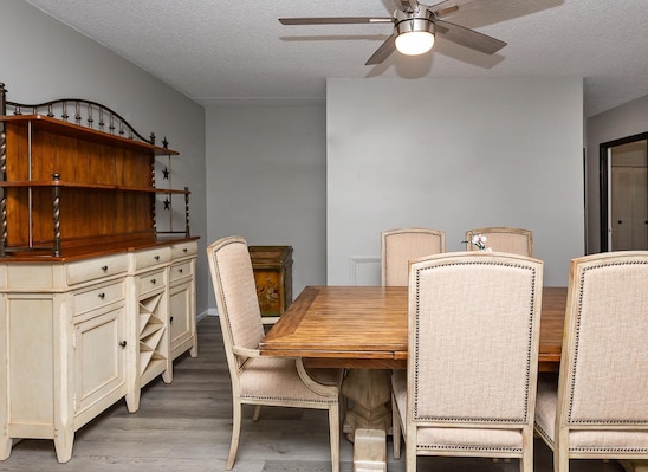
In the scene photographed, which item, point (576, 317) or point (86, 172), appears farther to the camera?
point (86, 172)

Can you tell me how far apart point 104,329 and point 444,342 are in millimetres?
1911

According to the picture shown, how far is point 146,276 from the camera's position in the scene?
3.12m

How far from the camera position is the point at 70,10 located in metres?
2.84

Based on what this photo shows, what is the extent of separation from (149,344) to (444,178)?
2.80m

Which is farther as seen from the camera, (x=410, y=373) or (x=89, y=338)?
(x=89, y=338)

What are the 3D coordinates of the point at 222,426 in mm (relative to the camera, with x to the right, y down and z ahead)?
(-552, 1042, 2736)

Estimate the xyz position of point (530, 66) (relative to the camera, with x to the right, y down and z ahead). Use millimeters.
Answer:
(1695, -1389, 3954)

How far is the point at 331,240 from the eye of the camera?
452 centimetres

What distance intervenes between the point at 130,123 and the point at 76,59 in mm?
753

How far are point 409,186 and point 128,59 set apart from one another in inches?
99.5

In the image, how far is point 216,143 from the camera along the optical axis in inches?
223

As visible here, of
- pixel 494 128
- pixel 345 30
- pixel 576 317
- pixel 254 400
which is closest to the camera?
pixel 576 317

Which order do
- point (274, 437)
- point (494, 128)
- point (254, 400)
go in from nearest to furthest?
point (254, 400) < point (274, 437) < point (494, 128)

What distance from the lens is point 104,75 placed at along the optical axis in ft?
11.4

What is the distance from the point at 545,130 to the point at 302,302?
3.02 m

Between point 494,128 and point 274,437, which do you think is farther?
point 494,128

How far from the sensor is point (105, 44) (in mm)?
3437

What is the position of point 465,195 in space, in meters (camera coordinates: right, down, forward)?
(1.29, -0.37, 4.42)

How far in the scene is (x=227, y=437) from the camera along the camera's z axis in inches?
103

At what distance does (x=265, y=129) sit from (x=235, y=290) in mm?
3691

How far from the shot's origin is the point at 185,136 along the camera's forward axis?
5.03m

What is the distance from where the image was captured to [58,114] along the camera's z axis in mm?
2959
